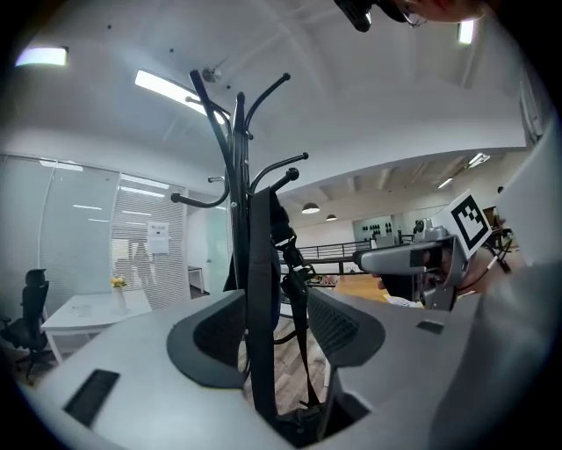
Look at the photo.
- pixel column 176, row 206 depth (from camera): 1.63 meters
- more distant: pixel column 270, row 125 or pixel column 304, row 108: pixel column 270, row 125
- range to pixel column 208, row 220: 2.48 meters
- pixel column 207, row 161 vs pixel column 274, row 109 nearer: pixel column 274, row 109
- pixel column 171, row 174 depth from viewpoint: 1.57 meters
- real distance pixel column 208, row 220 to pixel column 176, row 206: 0.86 meters
